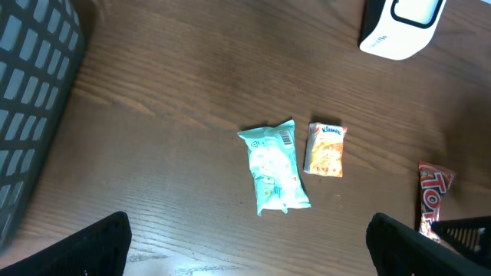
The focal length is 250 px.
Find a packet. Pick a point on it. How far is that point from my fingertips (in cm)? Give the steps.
Where the fingertips would meet: at (245, 226), depth ~ 9.5 cm
Packet: at (323, 164), depth ~ 34.8 cm
Ahead = object depth - fingertip depth = 34.8 - 9.5 = 25.3 cm
Right of the fingertips ~ 10.7 cm
Down from the fingertips ~ 0.2 cm
Distance = sqrt(ahead**2 + right**2 + down**2) = sqrt(25.3**2 + 10.7**2 + 0.2**2) = 27.5 cm
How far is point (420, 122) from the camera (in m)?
0.416
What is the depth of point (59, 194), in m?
0.317
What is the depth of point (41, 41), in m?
0.231
